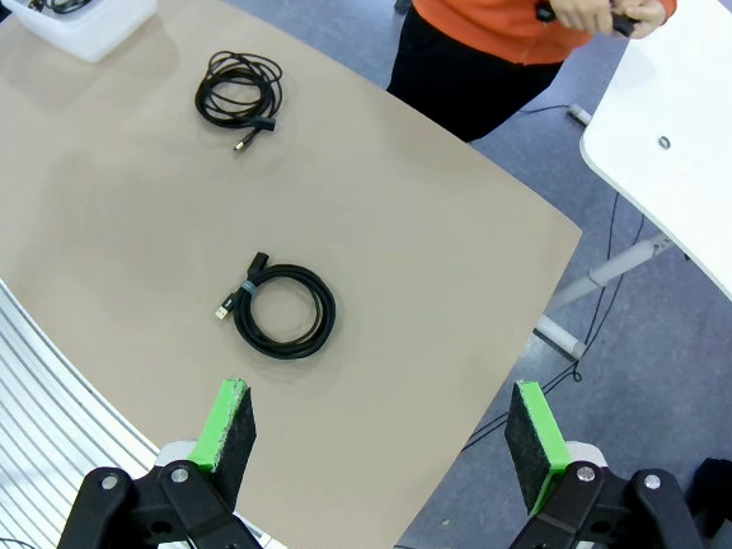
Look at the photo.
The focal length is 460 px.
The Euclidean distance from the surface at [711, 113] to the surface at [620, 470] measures 126.8 cm.
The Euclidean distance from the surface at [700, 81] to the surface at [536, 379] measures 108.2 cm.
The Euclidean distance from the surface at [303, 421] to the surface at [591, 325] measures 139.2 cm.
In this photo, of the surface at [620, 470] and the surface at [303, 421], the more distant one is the surface at [620, 470].
